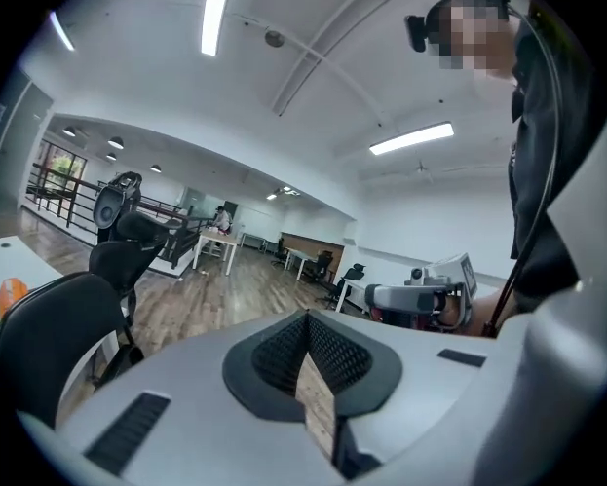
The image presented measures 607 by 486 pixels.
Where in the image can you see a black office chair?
(121, 223)

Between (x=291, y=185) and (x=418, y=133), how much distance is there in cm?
214.7

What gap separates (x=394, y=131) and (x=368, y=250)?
2.497 metres

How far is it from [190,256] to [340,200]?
144.52 inches

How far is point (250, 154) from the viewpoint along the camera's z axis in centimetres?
222.6

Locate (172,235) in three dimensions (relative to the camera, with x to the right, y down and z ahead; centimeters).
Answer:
(-224.0, -12.0, 204.5)

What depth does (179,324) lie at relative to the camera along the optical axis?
112.4 centimetres

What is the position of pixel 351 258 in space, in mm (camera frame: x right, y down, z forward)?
(1231, 407, 3680)

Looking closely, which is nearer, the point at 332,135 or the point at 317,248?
the point at 332,135

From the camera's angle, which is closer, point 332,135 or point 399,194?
point 332,135

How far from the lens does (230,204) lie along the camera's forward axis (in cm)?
558.4

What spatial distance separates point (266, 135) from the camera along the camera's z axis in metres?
2.292

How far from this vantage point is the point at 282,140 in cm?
243.7

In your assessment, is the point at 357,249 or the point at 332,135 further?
the point at 357,249

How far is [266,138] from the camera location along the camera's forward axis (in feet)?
7.551

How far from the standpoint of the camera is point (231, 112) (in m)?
1.924

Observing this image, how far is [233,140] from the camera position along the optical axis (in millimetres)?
2055

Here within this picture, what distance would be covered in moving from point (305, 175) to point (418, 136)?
79.70 inches
